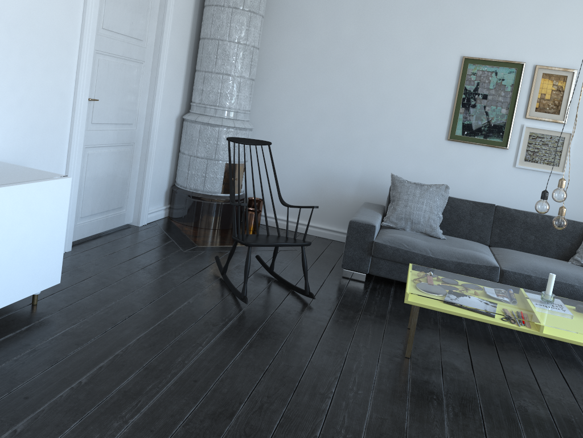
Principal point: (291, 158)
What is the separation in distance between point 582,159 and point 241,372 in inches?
149

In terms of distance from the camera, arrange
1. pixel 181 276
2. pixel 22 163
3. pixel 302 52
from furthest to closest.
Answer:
pixel 302 52 → pixel 181 276 → pixel 22 163

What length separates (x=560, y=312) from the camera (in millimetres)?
10296

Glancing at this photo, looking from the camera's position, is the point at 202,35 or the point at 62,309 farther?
the point at 202,35

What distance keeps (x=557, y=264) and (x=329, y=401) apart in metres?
2.60

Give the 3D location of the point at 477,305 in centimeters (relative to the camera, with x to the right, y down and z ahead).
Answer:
(395, 309, 1061)

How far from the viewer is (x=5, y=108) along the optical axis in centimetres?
296

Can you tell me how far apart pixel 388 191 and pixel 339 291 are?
5.26 ft

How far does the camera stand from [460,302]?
10.7 meters

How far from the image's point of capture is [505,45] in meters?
4.71

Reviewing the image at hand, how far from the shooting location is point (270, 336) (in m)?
2.85

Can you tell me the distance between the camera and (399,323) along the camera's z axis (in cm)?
333

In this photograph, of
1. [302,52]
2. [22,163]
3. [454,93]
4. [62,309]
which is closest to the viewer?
[62,309]

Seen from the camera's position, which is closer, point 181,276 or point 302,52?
point 181,276

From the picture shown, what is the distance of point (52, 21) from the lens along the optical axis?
125 inches

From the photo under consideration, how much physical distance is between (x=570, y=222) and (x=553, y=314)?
7.18 meters

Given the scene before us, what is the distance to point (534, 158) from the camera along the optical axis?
470 cm

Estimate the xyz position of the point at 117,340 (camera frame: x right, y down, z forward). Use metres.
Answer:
(-0.88, 0.92, 2.55)

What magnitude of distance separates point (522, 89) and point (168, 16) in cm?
333

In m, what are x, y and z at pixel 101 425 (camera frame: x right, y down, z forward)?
(-0.73, 1.01, 1.91)

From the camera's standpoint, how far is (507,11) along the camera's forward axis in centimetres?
469

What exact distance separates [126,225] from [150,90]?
1253 mm

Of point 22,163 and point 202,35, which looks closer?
point 22,163
